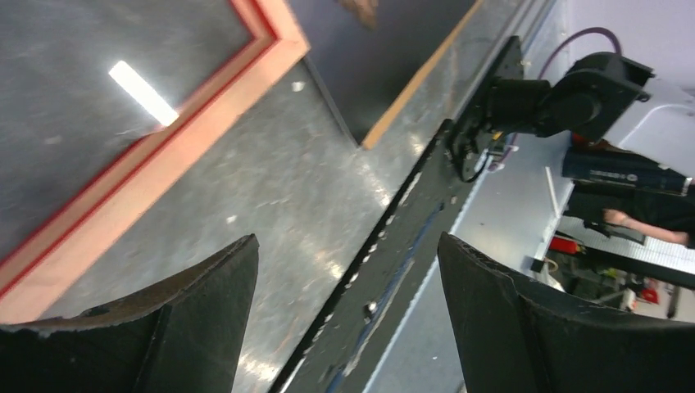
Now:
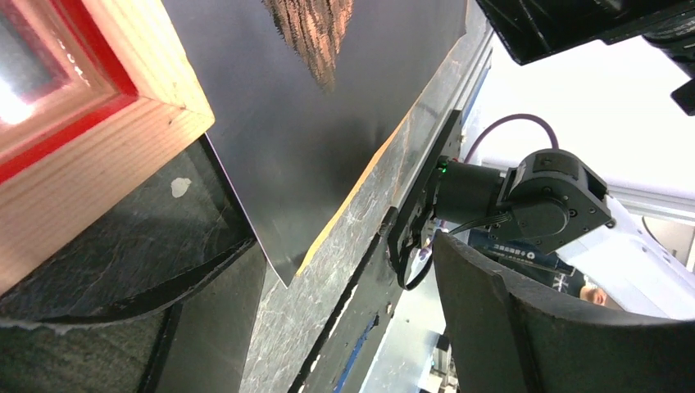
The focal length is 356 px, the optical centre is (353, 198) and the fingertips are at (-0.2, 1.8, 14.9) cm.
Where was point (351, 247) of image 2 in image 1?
[410, 142]
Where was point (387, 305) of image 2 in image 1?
[451, 197]
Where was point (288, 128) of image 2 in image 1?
[348, 54]
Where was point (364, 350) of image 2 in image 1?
[432, 228]
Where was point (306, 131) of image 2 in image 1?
[360, 56]
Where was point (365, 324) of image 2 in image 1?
[432, 207]
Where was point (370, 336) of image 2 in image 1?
[438, 218]
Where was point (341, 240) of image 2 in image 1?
[400, 134]
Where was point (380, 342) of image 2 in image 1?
[451, 229]
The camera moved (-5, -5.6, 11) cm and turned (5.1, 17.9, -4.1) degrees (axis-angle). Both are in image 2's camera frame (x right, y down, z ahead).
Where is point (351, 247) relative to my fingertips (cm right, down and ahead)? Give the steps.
Same point in image 1: (410, 142)
Lens distortion: small
With the camera's turn undone = (410, 142) rotated by (-5.1, -17.9, 4.1) degrees = (301, 175)
Disparity in y = 175 - 247 = -72 px
Pixels from centre = 175 - 198 = -23 px
Depth = (focal length × move down - pixels from centre × move ahead) / disparity = (356 × (-5.6) - (-23) × 11) / (-72) = (-1993.6 - (-253)) / (-72) = -1740.6 / (-72) = 24.2 cm
Right of the camera = (x - centre x) × depth / focal length = (351 - 353) × 24.2 / 356 = -0.1 cm
Down from the camera = (y - centre y) × depth / focal length = (247 - 198) × 24.2 / 356 = 3.3 cm
From the fingertips = (right, down, depth) - fingertips = (-0.1, 3.3, 24.2) - (-0.2, 1.8, 14.9) = (0.1, 1.5, 9.3) cm
Would the fingertips close on that exact spot? no
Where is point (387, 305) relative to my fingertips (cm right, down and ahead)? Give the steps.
Same point in image 1: (451, 197)
Lens distortion: small
With the camera's turn undone = (451, 197) rotated by (-5.1, -17.9, 4.1) degrees = (336, 231)
Disparity in y = 231 - 305 = -74 px
Pixels from centre = 231 - 198 = 33 px
Depth = (focal length × move down - pixels from centre × move ahead) / disparity = (356 × (-5.6) - 33 × 11) / (-74) = (-1993.6 - 363) / (-74) = -2356.6 / (-74) = 31.8 cm
Right of the camera = (x - centre x) × depth / focal length = (387 - 353) × 31.8 / 356 = 3.0 cm
Down from the camera = (y - centre y) × depth / focal length = (305 - 198) × 31.8 / 356 = 9.6 cm
From the fingertips = (right, down, depth) - fingertips = (3.0, 9.6, 31.8) - (-0.2, 1.8, 14.9) = (3.2, 7.8, 16.9) cm
Would the fingertips close on that exact spot? no
